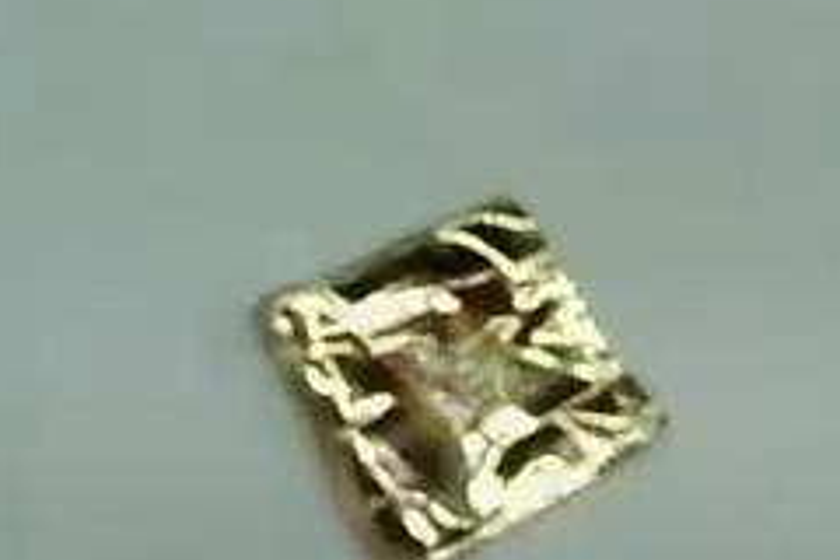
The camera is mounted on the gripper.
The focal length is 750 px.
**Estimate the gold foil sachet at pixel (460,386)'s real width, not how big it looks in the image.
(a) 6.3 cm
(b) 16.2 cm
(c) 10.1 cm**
a

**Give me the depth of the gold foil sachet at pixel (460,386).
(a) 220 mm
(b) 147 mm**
b

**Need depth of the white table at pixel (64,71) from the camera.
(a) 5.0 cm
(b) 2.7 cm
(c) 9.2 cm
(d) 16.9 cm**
d

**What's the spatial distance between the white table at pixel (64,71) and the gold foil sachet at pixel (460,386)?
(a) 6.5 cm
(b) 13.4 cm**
b

